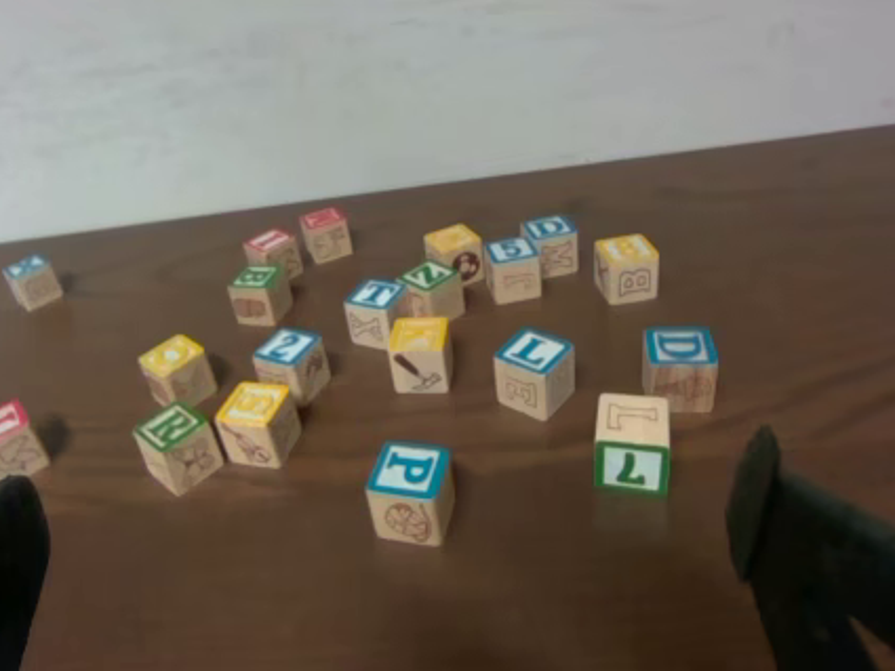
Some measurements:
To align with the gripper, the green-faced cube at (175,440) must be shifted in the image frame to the right.
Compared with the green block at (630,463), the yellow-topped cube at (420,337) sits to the left in the photo.
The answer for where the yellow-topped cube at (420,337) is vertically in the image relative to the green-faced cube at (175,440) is up.
